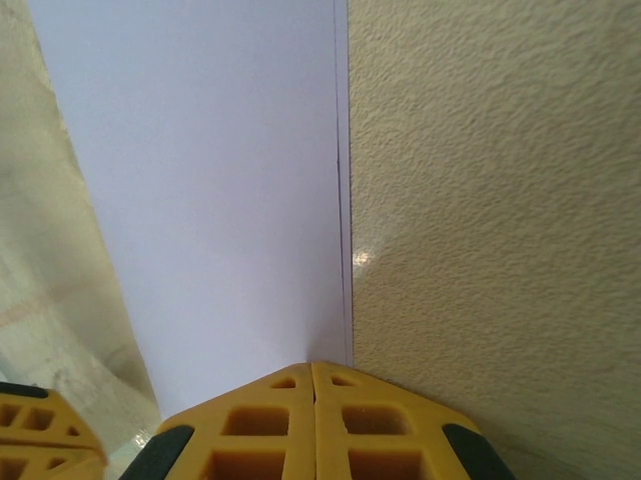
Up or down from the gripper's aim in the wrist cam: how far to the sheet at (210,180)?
4.5 centimetres up
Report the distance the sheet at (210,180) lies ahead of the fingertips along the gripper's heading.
roughly 1.3 centimetres
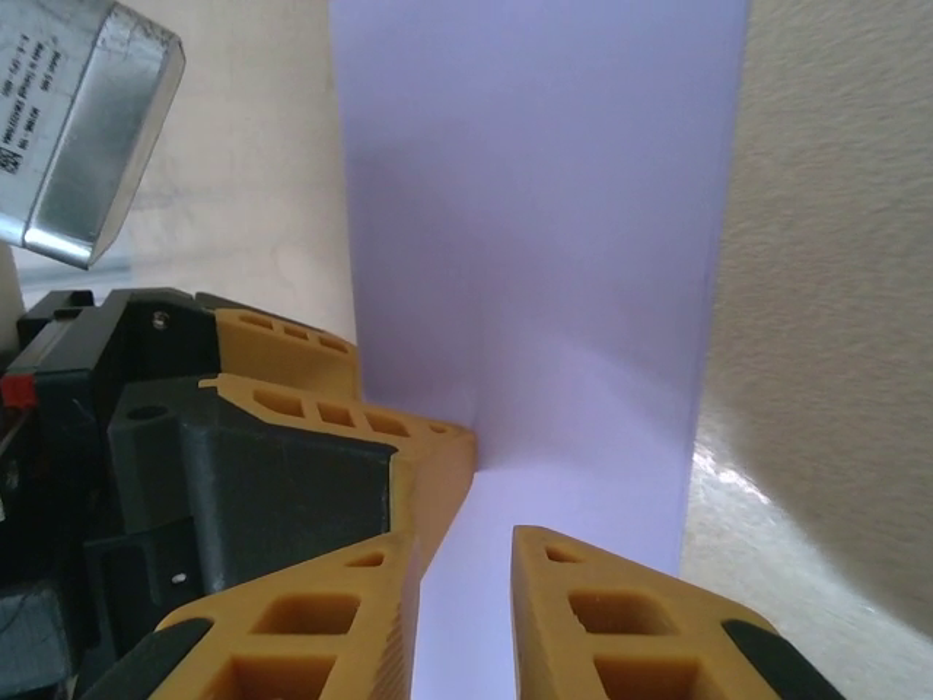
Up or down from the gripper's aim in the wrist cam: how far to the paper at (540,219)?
4.3 centimetres up
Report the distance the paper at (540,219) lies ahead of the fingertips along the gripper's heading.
roughly 4.8 centimetres
